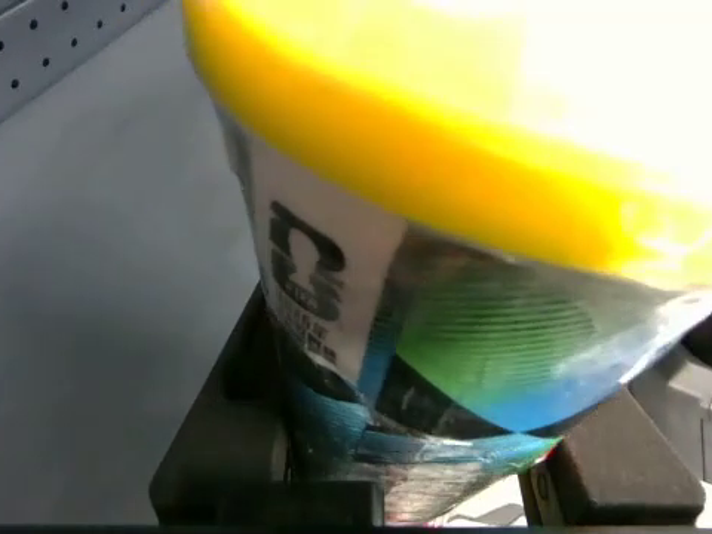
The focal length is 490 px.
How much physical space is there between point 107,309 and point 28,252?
0.051m

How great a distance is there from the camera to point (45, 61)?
31.3cm

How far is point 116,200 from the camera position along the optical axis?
27.0cm

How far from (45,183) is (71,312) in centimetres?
8.5

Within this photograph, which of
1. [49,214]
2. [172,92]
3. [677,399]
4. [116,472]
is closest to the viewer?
[116,472]

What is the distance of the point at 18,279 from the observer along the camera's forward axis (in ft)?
0.765

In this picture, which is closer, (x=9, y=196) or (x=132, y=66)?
(x=9, y=196)

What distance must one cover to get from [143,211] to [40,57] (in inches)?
5.27

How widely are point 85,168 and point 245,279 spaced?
117 mm

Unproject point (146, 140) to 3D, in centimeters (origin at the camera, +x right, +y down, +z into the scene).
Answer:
(-12.8, -7.7, 30.0)

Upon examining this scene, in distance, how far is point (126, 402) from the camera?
0.213 metres

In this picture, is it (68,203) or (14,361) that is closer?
(14,361)

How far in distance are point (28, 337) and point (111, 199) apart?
0.282 feet

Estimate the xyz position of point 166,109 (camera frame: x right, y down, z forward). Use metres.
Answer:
(-0.123, -0.102, 0.319)

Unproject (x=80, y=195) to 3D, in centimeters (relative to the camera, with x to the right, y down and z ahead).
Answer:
(-15.0, -3.9, 26.8)

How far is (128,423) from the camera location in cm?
20.9

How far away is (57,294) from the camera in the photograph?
0.233m

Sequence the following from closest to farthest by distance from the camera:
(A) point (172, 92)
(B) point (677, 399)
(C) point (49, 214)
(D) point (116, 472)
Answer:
(D) point (116, 472) → (C) point (49, 214) → (A) point (172, 92) → (B) point (677, 399)

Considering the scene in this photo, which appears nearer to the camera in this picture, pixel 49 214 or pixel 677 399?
pixel 49 214

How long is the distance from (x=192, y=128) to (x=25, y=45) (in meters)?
0.105

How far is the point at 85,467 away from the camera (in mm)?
197

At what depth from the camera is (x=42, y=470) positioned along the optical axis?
193 mm

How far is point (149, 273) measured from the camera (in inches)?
9.80
